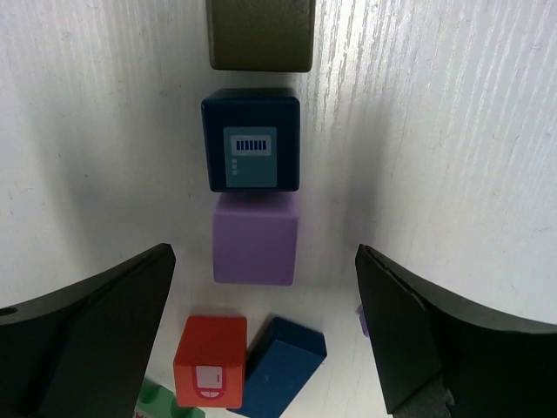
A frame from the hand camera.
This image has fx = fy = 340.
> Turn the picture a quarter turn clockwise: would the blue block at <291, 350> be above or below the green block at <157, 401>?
Below
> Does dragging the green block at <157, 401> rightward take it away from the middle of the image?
No
